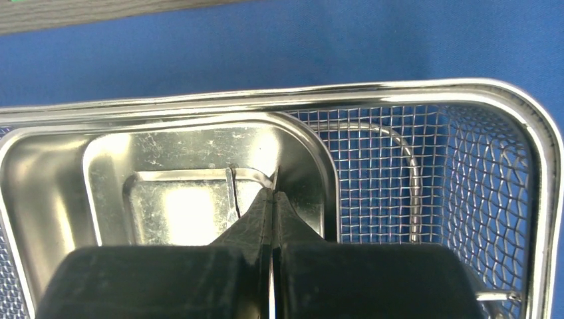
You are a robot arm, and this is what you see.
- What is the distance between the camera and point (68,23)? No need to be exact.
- 16 cm.
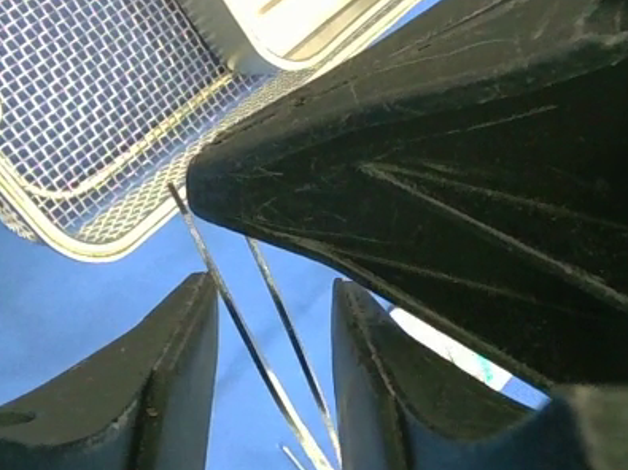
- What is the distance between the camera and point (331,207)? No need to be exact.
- 11 cm.
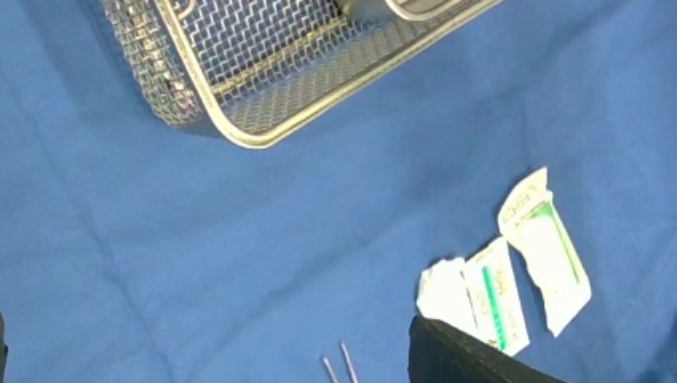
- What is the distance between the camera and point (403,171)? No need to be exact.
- 45 cm.
